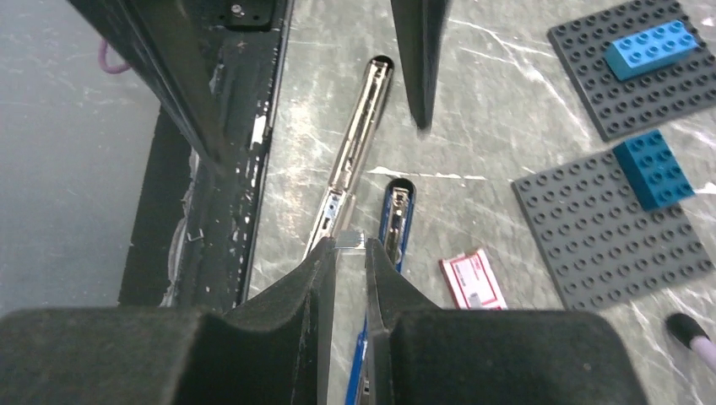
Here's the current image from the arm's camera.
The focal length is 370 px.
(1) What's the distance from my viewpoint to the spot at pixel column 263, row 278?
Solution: It's about 13.5 inches away.
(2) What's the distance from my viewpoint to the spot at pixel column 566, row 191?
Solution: The camera is 13.0 inches from the spot at pixel column 566, row 191.
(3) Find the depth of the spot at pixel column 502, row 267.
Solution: About 12.9 inches from the camera.
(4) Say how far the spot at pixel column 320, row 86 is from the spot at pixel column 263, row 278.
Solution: That's roughly 8.0 inches.
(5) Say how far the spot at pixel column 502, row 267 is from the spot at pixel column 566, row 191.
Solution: Best guess: 3.5 inches.
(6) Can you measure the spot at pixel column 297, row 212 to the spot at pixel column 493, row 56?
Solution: Looks like 10.1 inches.
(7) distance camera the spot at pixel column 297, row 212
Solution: Maybe 14.0 inches.
